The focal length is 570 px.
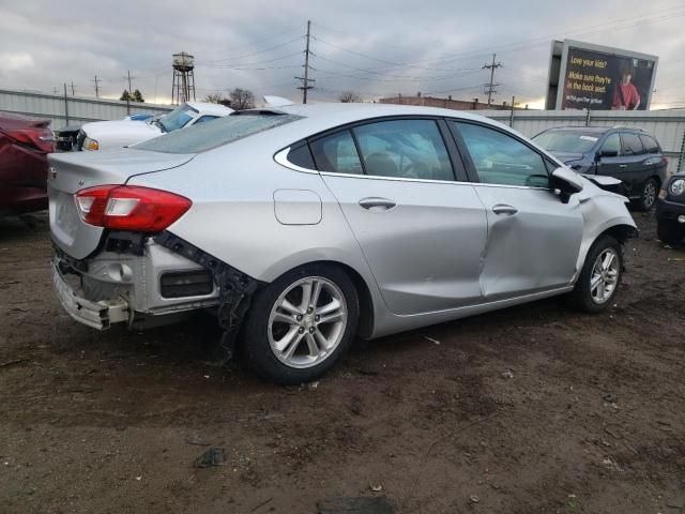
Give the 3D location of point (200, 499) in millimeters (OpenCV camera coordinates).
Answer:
(-555, 948, 2211)

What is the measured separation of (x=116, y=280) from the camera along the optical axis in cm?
273

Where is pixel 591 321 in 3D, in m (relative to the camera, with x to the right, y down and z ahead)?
(2.06, 0.54, 4.69)

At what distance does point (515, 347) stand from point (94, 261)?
9.21 ft

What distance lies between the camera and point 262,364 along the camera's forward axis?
2967mm

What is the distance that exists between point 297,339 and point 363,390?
0.49 metres

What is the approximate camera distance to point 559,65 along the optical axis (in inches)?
1280

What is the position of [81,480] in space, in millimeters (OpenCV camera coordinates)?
(-1050, 899, 2277)

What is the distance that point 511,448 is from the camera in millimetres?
2723

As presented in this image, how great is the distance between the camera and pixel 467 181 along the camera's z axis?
3.75 m

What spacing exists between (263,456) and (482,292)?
1.97 m

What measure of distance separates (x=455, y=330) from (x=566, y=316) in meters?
1.19

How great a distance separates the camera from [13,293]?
4.49m

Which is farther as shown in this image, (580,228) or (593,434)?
(580,228)

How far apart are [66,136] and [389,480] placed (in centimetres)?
1240

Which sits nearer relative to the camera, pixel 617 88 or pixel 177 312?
pixel 177 312

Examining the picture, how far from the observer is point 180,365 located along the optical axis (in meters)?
3.34

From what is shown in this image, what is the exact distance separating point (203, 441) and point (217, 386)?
0.55 metres

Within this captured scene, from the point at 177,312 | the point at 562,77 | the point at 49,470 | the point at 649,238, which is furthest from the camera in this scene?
the point at 562,77

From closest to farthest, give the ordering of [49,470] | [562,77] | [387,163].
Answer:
[49,470]
[387,163]
[562,77]

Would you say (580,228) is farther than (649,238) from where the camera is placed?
No

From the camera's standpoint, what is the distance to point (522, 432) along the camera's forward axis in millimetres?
2873

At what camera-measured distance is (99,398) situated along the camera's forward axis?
9.58ft
